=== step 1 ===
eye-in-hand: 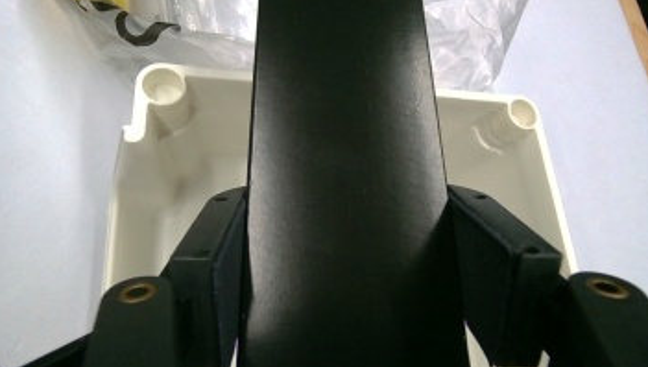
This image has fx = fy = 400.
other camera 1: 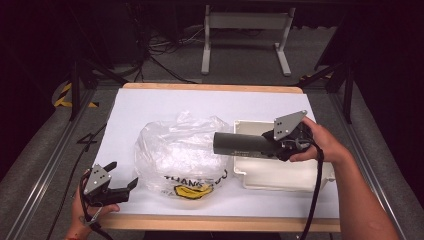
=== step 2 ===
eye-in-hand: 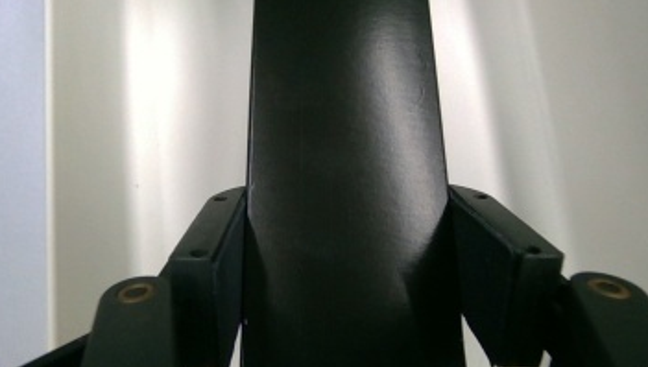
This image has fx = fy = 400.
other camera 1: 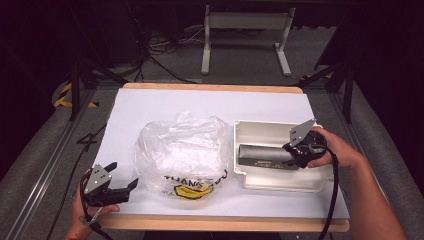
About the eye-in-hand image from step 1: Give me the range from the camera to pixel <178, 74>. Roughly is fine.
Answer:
The range from the camera to pixel <178, 74> is 162 millimeters.
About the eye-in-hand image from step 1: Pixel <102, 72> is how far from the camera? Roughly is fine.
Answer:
Pixel <102, 72> sits 236 millimeters from the camera.
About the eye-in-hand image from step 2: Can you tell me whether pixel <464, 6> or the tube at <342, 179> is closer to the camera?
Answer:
Between pixel <464, 6> and the tube at <342, 179>, the one more in the foreground is the tube at <342, 179>.
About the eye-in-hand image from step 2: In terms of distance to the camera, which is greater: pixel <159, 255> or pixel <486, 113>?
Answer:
Of the two, pixel <159, 255> and pixel <486, 113>, the farther is pixel <486, 113>.
